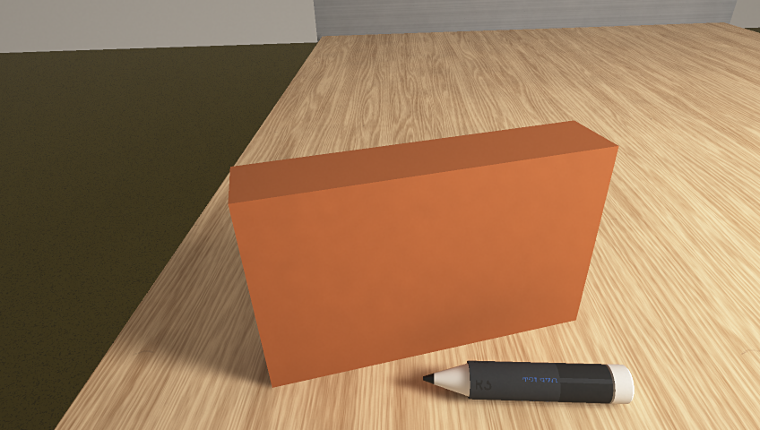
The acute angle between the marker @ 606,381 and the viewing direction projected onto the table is 85 deg.
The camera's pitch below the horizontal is 32 deg.
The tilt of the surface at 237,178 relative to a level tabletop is 0 deg.
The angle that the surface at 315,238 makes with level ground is 90 deg.
